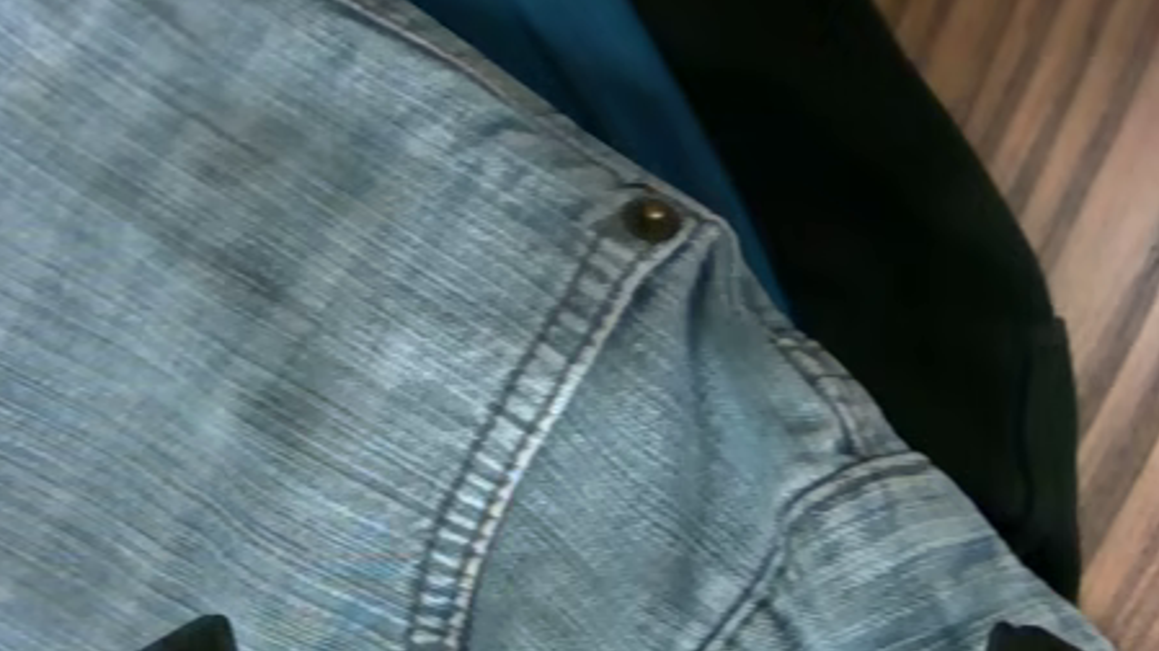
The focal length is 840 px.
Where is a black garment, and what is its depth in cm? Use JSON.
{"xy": [909, 277], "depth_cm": 15.0}
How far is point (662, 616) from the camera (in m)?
0.14
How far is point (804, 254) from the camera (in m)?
0.15
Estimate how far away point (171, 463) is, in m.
0.14
